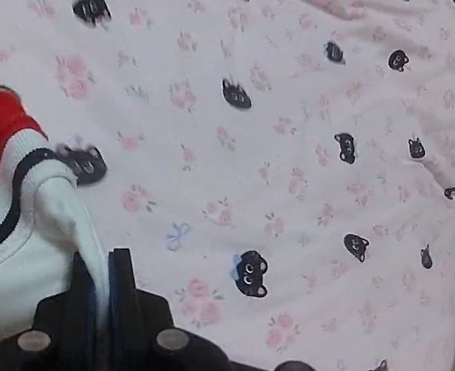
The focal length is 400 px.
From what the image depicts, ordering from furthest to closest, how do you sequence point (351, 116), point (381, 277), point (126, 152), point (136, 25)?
point (351, 116), point (381, 277), point (136, 25), point (126, 152)

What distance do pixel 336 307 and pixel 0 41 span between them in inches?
12.54

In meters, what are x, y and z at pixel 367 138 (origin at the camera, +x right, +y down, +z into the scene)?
(0.162, -0.049, 0.438)

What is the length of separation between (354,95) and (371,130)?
44 millimetres

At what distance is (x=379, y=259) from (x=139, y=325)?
13.02 inches

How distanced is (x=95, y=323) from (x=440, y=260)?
472mm

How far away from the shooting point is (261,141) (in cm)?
33.4

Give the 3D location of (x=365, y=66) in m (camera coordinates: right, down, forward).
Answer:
(0.181, -0.140, 0.473)

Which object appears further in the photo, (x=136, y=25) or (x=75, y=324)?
(x=136, y=25)

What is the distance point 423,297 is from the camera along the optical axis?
398 mm

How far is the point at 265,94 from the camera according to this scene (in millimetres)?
363

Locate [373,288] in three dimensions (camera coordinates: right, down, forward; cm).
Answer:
(13.9, 9.2, 34.8)

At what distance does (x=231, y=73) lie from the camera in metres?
0.347

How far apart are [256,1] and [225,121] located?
179 mm

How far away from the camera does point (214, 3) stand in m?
0.371

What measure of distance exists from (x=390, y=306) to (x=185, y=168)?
0.242 meters

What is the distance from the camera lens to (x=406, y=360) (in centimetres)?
35.0

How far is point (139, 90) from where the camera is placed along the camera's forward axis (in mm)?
278

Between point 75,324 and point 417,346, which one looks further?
point 417,346

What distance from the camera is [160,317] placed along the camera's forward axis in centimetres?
8.9

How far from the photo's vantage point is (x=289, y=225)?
31.4cm

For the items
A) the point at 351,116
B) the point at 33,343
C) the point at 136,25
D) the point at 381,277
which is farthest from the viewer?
the point at 351,116
